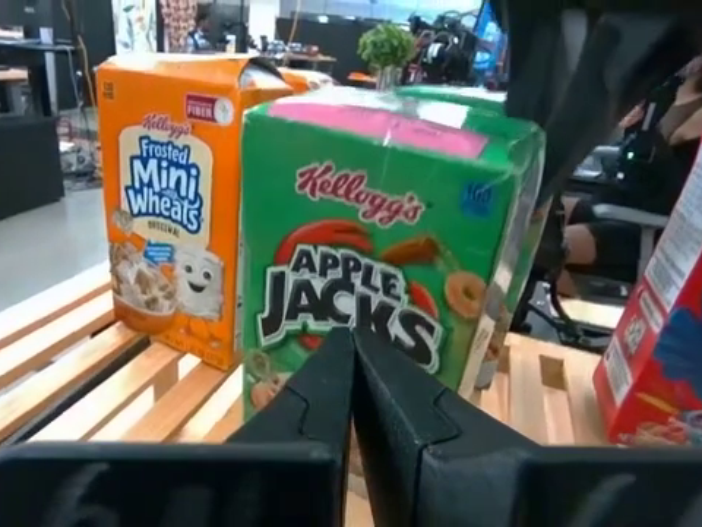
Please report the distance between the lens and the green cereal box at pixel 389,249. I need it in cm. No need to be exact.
~11 cm
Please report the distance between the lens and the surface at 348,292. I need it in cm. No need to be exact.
~12 cm
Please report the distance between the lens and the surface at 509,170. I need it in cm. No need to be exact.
~10 cm
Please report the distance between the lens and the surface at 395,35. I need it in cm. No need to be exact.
~187 cm
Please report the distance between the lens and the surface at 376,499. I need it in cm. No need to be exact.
~8 cm
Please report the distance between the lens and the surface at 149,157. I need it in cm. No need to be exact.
~19 cm
